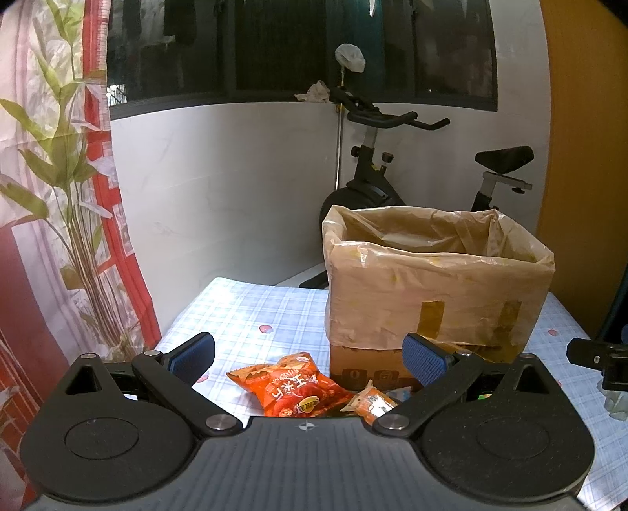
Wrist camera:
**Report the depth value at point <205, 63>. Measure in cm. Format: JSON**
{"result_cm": 108.9}

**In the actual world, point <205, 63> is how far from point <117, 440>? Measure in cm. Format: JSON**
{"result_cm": 150.3}

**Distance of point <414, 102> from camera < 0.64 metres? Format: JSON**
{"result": false}

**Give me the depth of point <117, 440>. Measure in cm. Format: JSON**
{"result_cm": 4.6}

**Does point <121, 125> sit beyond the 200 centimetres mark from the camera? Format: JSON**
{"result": false}

